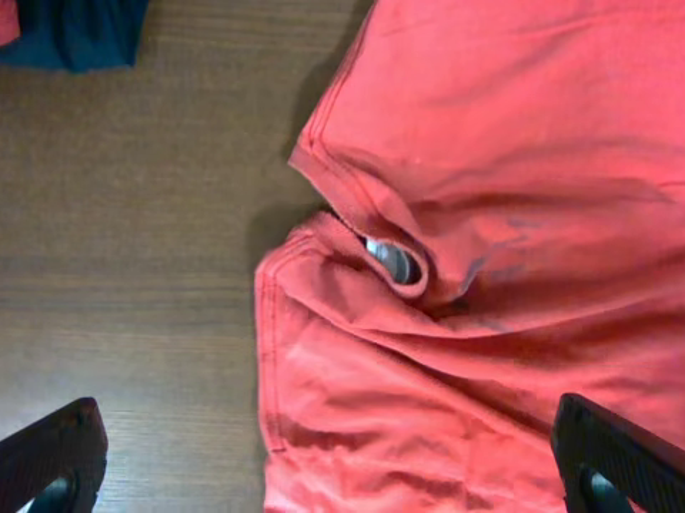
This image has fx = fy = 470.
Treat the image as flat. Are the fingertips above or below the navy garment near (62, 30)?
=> The fingertips appear below the navy garment near (62, 30) in the image.
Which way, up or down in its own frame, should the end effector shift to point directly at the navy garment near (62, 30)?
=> To aim directly at the navy garment near (62, 30), the end effector must shift, in its own frame, up.
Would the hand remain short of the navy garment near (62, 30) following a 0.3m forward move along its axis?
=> No
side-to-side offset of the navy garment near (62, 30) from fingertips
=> 14.7cm left to line up with the navy garment near (62, 30).
